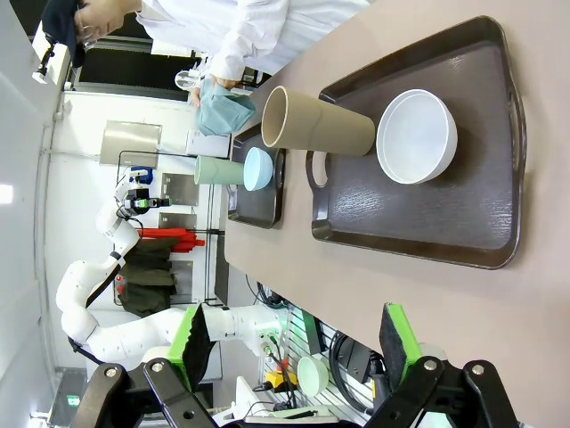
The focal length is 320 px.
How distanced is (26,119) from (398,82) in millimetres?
3828

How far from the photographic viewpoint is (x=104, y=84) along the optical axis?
3.730 metres

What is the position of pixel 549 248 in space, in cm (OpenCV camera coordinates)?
(26.0, 2.7, 24.2)

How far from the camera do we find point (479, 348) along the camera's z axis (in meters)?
0.305

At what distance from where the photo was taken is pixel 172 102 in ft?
13.694

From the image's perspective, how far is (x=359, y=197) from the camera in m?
0.516

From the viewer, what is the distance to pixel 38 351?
311.7cm

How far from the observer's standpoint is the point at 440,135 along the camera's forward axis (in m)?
0.363

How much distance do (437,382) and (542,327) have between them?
268 millimetres

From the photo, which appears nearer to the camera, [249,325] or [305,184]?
[305,184]

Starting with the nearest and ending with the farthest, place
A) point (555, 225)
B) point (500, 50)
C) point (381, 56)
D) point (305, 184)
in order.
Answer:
point (555, 225) → point (500, 50) → point (381, 56) → point (305, 184)

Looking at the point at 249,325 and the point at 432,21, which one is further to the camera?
the point at 249,325

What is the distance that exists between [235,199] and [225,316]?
0.392 meters

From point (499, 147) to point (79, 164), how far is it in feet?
15.044

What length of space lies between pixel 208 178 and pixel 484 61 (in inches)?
30.51

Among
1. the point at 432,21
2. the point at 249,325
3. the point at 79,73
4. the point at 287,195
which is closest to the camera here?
the point at 432,21

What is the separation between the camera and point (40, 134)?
3.062 m

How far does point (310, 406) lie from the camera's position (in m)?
0.885

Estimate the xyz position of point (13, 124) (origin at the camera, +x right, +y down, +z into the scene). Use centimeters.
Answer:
(-277.9, -98.1, 235.0)

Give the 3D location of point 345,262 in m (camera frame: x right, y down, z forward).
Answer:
(0.102, 0.073, 0.551)

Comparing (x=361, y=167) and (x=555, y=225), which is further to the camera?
(x=361, y=167)

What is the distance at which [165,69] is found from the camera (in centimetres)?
407.5

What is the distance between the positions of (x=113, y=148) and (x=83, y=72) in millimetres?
1240
